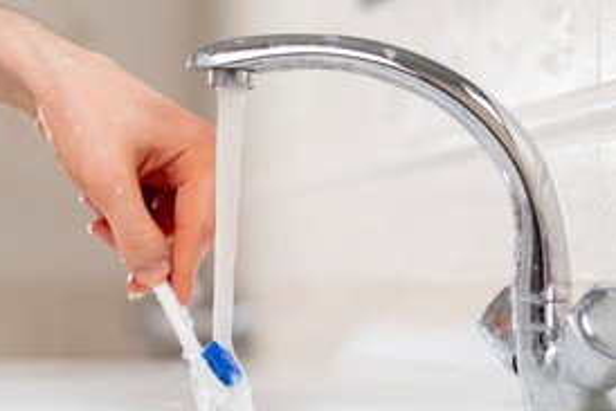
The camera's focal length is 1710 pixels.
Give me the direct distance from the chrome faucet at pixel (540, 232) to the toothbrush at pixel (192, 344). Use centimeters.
17.6 cm
